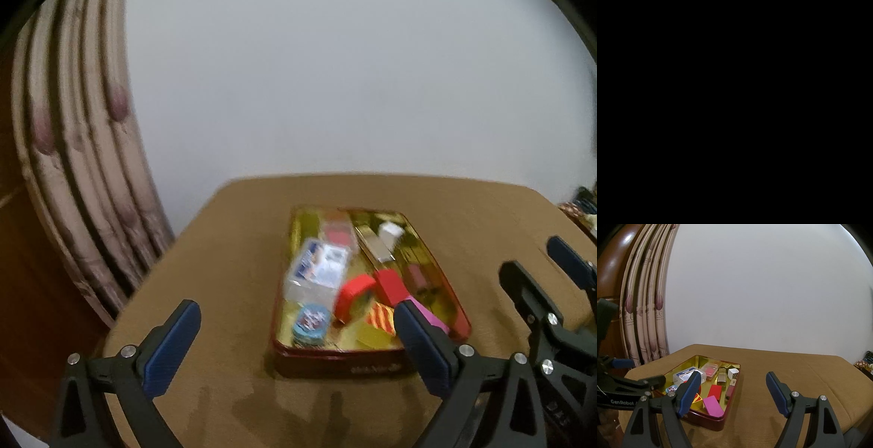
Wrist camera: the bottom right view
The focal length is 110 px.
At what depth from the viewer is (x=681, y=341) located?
79.3 centimetres

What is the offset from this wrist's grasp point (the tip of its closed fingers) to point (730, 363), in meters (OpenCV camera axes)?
(-0.016, 0.037, 0.247)

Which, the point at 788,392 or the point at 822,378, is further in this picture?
the point at 822,378

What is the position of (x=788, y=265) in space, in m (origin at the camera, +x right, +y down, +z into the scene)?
(0.335, -0.487, 0.481)

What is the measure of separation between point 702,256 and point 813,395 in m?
0.99

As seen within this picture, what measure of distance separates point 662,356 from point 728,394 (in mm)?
814

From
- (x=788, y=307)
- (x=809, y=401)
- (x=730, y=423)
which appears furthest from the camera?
(x=788, y=307)

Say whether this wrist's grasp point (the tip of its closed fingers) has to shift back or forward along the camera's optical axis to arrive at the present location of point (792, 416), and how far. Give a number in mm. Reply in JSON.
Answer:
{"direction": "back", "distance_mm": 77}

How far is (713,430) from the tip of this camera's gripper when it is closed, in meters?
0.14

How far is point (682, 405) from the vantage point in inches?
2.60

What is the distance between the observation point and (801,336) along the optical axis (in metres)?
0.59

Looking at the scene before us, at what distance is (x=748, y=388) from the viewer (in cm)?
30.8

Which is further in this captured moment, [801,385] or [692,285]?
[692,285]

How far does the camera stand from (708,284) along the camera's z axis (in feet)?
2.04

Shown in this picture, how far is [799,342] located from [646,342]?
1.10 m

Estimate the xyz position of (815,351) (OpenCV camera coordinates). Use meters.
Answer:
(0.563, 0.063, 0.593)

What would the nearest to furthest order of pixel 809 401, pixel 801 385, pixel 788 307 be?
pixel 809 401 < pixel 801 385 < pixel 788 307

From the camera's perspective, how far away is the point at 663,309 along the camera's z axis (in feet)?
2.41

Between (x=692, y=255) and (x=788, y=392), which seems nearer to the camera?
(x=788, y=392)

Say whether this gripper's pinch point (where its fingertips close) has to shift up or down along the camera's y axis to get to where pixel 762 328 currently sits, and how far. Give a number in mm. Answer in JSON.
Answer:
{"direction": "up", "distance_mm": 127}

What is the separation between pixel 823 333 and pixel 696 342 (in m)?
0.92

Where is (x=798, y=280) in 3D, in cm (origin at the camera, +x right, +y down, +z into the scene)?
(39.5, -38.6, 49.8)

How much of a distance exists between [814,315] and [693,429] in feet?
2.58

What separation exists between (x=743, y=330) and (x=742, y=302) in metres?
0.18

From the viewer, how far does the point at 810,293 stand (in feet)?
1.64

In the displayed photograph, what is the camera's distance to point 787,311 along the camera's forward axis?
57.2 cm

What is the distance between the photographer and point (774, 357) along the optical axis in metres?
0.56
